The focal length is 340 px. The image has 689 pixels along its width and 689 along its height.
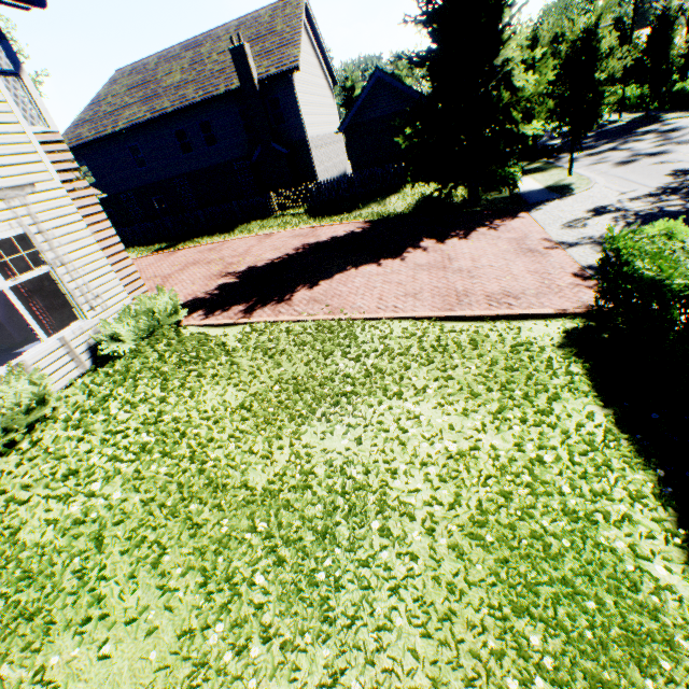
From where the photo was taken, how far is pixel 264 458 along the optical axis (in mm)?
4914

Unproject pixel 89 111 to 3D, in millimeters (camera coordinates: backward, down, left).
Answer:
(-25688, -17379, 18985)

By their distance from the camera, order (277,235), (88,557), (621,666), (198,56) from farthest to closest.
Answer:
(198,56), (277,235), (88,557), (621,666)

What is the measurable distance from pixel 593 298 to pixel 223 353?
8335mm

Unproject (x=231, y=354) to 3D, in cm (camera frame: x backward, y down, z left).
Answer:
(-741, 22, 242)

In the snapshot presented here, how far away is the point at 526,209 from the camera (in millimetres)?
14852

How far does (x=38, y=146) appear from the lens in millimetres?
6777

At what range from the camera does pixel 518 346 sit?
21.8ft

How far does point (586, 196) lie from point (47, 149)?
58.7 ft

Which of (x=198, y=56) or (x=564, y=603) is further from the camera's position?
(x=198, y=56)

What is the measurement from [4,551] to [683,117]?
39.4m

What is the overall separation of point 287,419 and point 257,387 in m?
1.09

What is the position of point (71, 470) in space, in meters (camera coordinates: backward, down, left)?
(-4.59, 1.69, 3.64)

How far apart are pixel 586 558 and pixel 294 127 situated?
2458cm

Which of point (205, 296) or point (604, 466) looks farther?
point (205, 296)

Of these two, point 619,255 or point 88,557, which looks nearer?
point 88,557

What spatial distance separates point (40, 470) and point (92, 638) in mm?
2374

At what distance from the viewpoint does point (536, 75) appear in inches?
480

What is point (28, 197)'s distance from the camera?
655cm

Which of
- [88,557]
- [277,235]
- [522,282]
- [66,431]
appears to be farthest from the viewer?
[277,235]

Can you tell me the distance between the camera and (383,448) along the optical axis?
4.80 meters

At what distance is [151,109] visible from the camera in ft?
75.7

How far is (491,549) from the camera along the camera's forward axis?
3580mm
